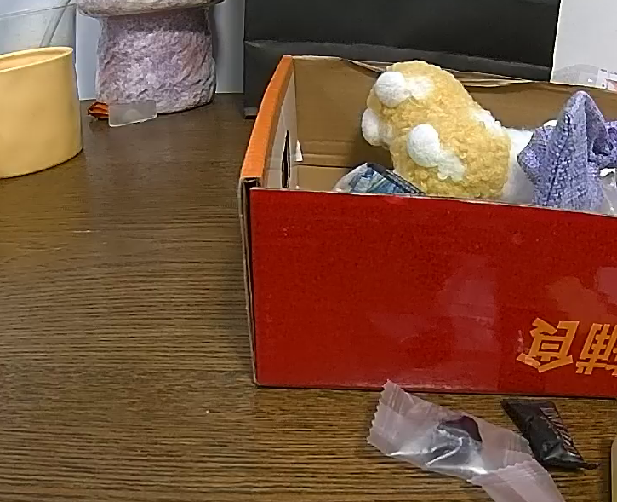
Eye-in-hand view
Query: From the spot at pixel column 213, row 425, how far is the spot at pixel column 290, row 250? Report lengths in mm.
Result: About 59 millimetres, straight-line.
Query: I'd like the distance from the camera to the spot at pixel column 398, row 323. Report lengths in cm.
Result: It's about 19.1 centimetres away.
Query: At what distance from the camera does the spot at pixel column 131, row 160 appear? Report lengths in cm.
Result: Close to 42.1 centimetres.
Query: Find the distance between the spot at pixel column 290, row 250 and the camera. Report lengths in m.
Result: Approximately 0.179 metres.
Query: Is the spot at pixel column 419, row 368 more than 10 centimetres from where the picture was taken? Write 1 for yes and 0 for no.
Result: 1
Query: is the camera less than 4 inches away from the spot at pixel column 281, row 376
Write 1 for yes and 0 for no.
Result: 0
